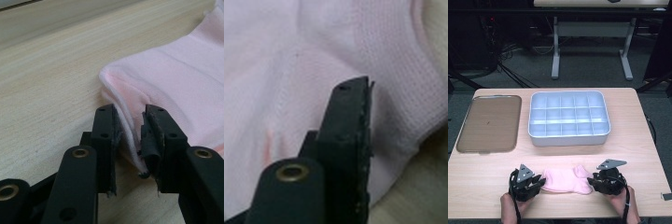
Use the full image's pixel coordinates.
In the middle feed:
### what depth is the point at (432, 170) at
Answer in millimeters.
109

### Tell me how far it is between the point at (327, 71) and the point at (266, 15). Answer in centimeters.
3.5

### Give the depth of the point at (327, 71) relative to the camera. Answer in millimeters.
107

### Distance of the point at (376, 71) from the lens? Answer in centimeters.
9.9

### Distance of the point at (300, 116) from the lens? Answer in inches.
4.1

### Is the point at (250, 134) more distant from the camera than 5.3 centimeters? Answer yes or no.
yes

